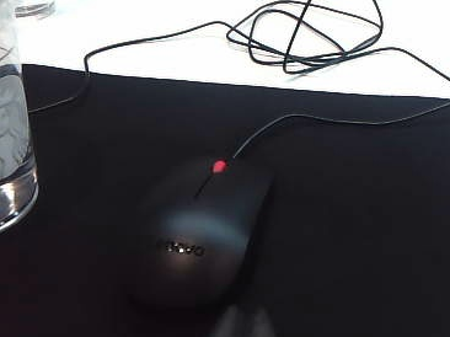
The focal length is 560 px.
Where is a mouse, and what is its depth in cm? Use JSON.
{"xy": [188, 239], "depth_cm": 24.9}
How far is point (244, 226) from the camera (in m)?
0.265
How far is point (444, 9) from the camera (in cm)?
57.3
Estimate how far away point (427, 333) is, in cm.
24.8
